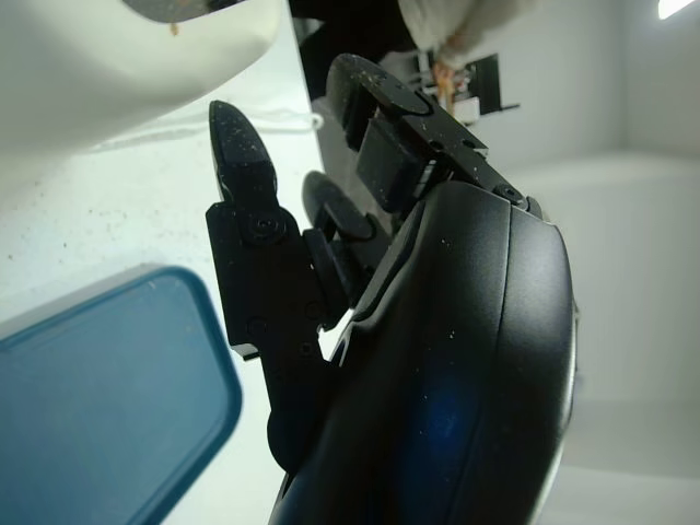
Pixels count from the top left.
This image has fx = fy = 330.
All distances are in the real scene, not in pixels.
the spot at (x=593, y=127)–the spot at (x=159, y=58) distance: 161.9 inches
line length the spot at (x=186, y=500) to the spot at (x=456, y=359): 12.1 inches
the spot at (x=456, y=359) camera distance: 2.3 inches
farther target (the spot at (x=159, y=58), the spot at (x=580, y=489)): The spot at (x=580, y=489)
